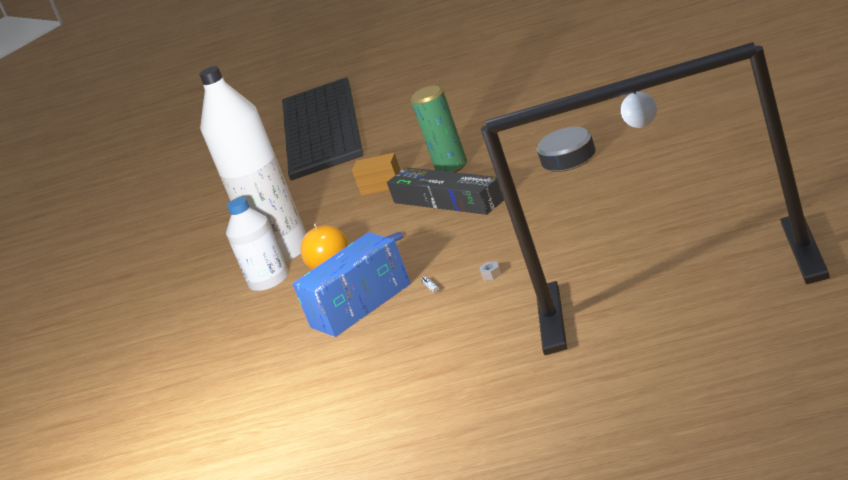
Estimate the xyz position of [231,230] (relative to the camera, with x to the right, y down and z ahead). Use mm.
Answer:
(-282, -14, 2449)

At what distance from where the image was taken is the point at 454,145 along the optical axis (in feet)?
8.553

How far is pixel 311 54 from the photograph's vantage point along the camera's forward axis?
332.5 centimetres

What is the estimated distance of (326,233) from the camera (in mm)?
2431

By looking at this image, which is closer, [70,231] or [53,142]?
[70,231]

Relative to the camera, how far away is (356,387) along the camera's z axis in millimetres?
2151

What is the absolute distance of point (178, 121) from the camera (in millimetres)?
3231

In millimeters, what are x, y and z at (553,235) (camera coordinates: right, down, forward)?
(181, -6, 2341)

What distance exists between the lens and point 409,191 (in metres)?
2.554

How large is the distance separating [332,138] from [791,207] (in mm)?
1026

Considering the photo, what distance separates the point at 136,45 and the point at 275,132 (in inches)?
33.78

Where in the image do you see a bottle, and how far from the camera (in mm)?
(248,160), 2463 mm

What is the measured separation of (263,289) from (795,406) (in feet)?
3.037

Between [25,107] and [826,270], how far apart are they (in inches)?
83.18

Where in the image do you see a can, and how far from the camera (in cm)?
(566, 149), 248.7 cm

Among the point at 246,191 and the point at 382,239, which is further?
the point at 246,191

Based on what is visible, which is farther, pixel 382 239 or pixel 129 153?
pixel 129 153

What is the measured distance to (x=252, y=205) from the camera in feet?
8.185

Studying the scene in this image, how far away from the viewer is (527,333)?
2133mm
